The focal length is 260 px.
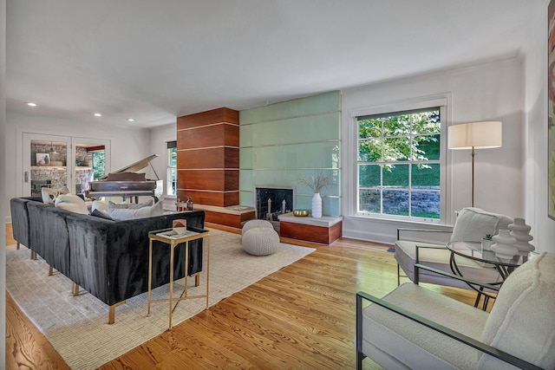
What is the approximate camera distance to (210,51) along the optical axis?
3021 millimetres

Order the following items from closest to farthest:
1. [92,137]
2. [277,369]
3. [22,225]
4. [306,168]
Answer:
[277,369]
[22,225]
[306,168]
[92,137]

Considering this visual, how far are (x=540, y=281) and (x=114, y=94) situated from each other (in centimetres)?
563

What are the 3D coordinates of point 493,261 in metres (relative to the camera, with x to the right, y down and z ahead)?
(1.34, 0.47, 1.60)

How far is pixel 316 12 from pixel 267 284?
2.63 metres

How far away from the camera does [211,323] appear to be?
6.45ft

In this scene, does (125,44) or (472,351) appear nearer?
(472,351)

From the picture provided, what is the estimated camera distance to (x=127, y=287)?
6.54ft

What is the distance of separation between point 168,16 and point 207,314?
2.63 m

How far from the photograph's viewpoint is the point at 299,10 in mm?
2285

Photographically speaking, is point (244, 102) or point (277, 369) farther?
point (244, 102)

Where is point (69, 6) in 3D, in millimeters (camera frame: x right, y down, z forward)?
(-1775, -1526, 2203)

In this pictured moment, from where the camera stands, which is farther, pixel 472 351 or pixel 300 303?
pixel 300 303

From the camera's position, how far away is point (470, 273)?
6.36ft

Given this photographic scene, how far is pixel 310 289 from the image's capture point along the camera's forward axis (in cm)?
254

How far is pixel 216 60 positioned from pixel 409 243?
10.1 feet

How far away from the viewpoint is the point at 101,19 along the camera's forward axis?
2.39m

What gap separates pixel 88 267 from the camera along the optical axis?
2006 mm

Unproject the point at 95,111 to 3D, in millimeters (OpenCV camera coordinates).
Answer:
(-4112, -1668, 5836)

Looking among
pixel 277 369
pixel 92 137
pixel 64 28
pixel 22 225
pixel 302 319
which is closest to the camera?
pixel 277 369

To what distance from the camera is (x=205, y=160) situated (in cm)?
598

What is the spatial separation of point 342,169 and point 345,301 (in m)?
2.62

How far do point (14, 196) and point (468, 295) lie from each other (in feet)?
28.3
